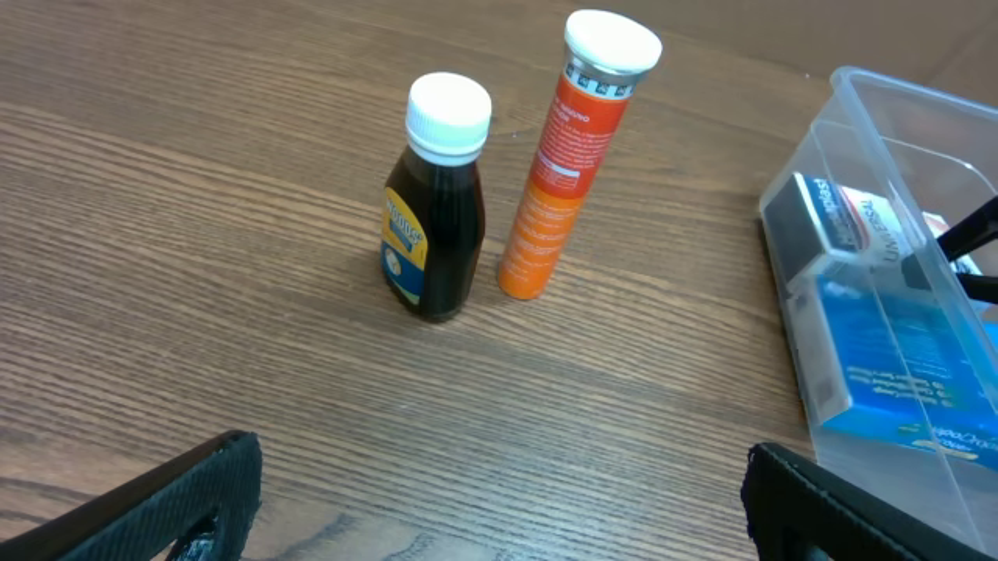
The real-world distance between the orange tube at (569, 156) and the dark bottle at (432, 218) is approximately 0.059 metres.
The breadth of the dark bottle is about 0.040 metres.
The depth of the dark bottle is 0.201 metres.
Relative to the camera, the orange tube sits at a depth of 0.199 metres.
